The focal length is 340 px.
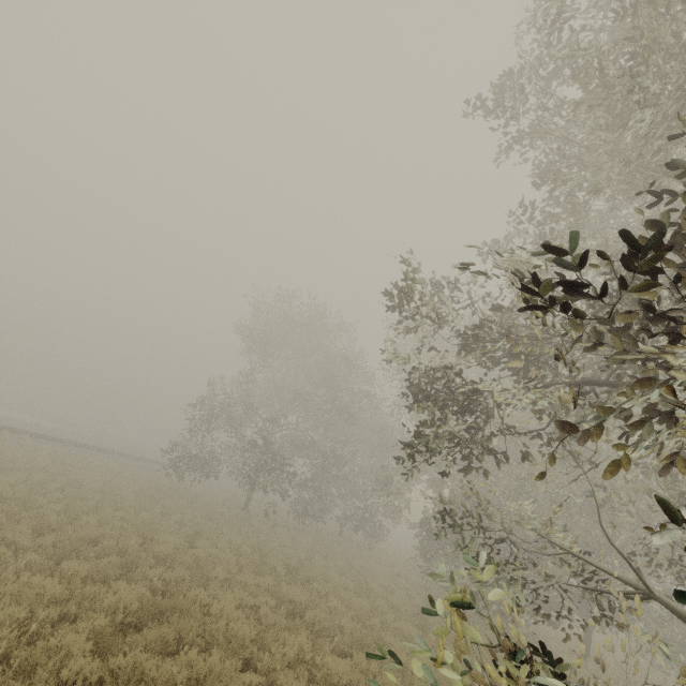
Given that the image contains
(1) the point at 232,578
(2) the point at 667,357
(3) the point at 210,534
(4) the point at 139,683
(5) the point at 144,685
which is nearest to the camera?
(2) the point at 667,357

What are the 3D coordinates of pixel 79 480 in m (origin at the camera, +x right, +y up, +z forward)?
(-12.81, -6.71, 16.70)

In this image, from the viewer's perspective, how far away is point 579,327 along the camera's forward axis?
2654 millimetres

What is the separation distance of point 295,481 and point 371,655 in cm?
2259

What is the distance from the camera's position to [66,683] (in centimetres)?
487

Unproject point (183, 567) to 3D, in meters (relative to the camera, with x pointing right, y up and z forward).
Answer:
(-4.48, -6.33, 9.66)

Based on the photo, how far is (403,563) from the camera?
25109 millimetres

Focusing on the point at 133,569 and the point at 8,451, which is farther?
the point at 8,451

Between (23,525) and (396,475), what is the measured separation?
55.5ft

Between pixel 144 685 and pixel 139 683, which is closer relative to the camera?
pixel 144 685

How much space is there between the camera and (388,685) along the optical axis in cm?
709

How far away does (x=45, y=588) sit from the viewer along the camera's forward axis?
20.5 ft

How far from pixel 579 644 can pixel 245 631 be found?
20.5m

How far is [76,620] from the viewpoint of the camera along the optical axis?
6438 millimetres

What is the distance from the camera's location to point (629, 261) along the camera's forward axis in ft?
5.95

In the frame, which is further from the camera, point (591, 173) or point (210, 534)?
point (210, 534)

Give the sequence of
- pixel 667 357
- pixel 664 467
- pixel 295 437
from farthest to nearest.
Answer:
pixel 295 437, pixel 664 467, pixel 667 357

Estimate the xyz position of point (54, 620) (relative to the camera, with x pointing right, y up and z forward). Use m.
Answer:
(-5.08, -4.88, 6.04)

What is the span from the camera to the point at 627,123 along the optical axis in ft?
15.6

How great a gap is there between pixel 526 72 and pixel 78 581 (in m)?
13.4

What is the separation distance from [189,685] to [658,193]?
8.91 metres

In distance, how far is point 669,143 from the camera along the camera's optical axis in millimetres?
5785
